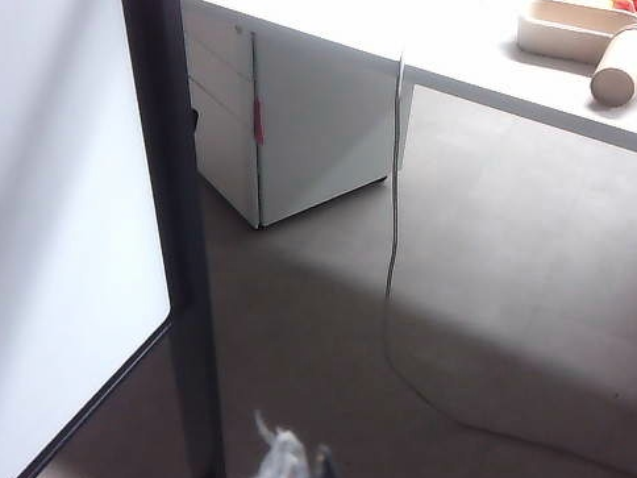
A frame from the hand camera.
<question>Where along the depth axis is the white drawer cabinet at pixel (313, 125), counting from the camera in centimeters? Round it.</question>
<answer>156 centimeters</answer>
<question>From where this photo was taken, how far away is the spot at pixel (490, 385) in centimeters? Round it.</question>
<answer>131 centimeters</answer>
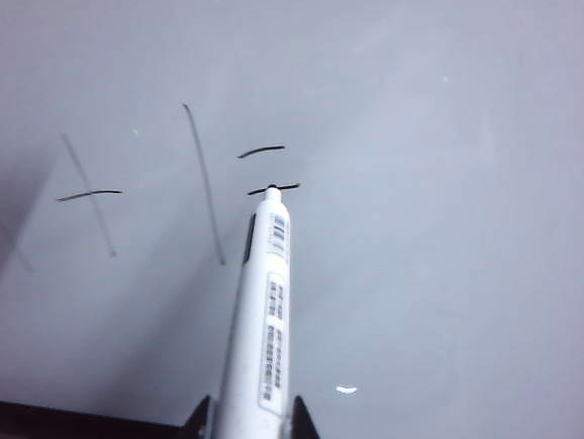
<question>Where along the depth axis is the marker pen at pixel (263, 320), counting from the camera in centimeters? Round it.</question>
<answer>11 centimeters</answer>
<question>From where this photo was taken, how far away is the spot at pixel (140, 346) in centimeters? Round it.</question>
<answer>45 centimeters</answer>
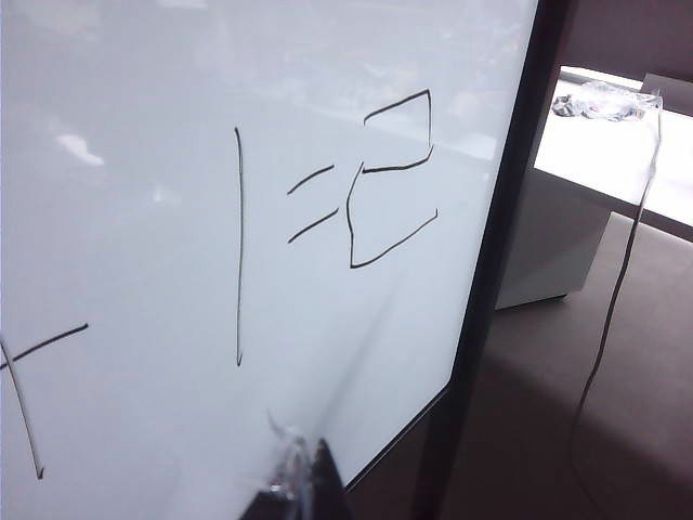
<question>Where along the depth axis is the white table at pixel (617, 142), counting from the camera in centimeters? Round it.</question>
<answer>100 centimeters</answer>
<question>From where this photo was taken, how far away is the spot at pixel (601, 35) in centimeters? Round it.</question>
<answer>131 centimeters</answer>
